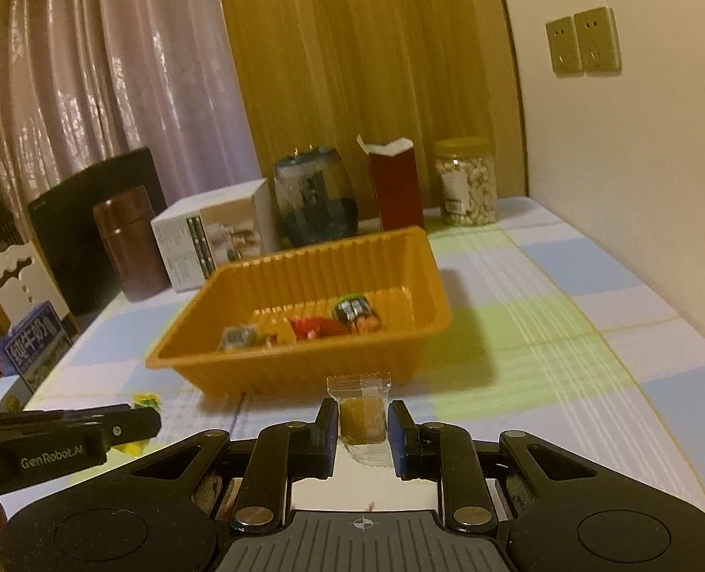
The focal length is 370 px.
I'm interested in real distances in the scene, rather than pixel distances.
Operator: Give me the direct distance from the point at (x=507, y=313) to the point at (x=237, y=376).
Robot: 27.3 cm
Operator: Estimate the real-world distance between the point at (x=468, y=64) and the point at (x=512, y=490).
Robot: 70.1 cm
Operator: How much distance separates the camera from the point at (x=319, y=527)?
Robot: 5.2 cm
